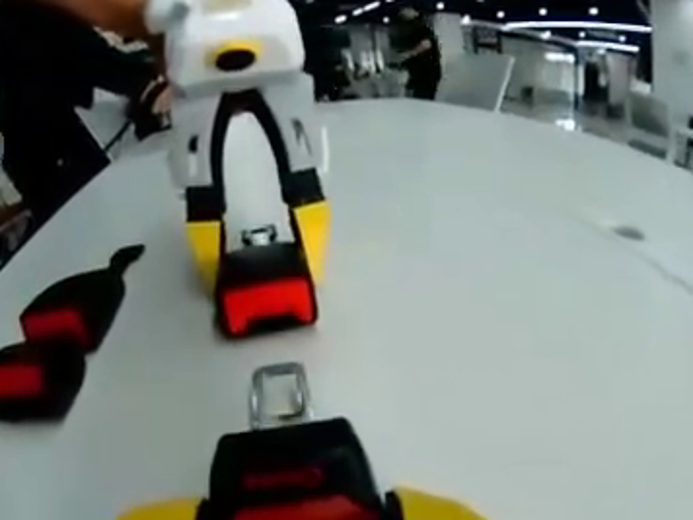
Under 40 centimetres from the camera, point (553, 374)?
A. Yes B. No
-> A
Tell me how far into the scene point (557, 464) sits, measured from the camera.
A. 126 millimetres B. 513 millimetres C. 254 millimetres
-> A
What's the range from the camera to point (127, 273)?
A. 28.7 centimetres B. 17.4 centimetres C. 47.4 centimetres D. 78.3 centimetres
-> A
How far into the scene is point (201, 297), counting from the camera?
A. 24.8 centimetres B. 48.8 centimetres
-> A
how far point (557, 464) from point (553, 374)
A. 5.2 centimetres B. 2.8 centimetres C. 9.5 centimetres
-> A
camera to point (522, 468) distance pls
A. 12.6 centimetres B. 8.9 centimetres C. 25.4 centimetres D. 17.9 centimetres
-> A
